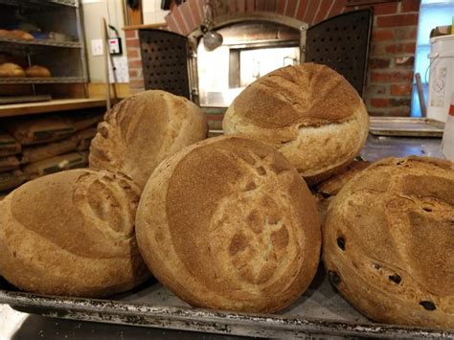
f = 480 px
Operator: How far into the scene is the metal baking tray at x=405, y=126, counting from the camera? I need it in feet. Format: JSON
Robot: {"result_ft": 7.0}
